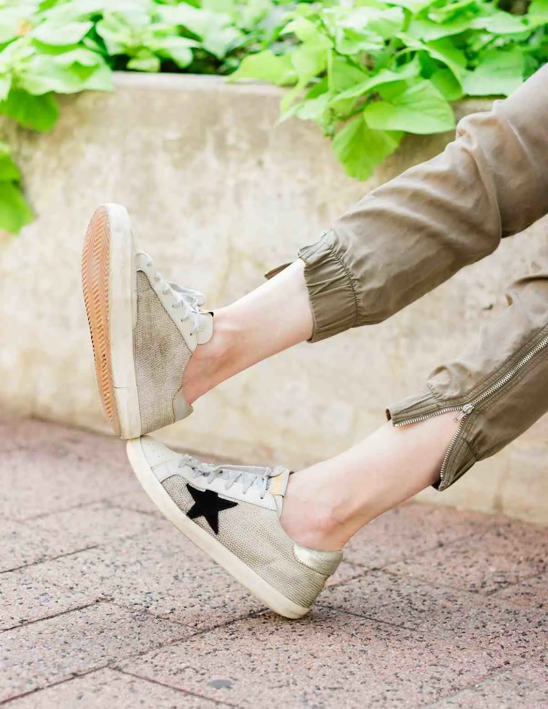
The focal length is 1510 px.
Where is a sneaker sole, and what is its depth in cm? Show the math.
Position in the image: (113, 312)
Endpoints: (105, 204), (122, 436)
Apparent size = √((122 - 105)² + (436 - 204)²) = 233 px
Physical size ≈ 24.9 cm
Depth = focal length × physical size / apparent size = 1510 × 24.9 / 233 = 161.4 cm
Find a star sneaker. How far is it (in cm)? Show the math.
Position in the image: (137, 328)
Endpoints: (109, 204), (160, 428)
Apparent size = √((160 - 109)² + (428 - 204)²) = 230 px
Physical size ≈ 24.8 cm
Depth = focal length × physical size / apparent size = 1510 × 24.8 / 230 = 162.8 cm
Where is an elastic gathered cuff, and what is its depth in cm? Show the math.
Position in the image: (329, 289)
Endpoints: (322, 235), (336, 333)
Apparent size = √((336 - 322)² + (333 - 235)²) = 99 px
Physical size ≈ 10.7 cm
Depth = focal length × physical size / apparent size = 1510 × 10.7 / 99 = 163.2 cm
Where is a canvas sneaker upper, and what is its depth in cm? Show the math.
Position in the image: (236, 522)
Endpoints: (129, 441), (319, 592)
Apparent size = √((319 - 129)² + (592 - 441)²) = 243 px
Physical size ≈ 26.5 cm
Depth = focal length × physical size / apparent size = 1510 × 26.5 / 243 = 164.7 cm
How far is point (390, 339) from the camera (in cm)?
214.4
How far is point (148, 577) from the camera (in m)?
1.780
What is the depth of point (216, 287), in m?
2.284
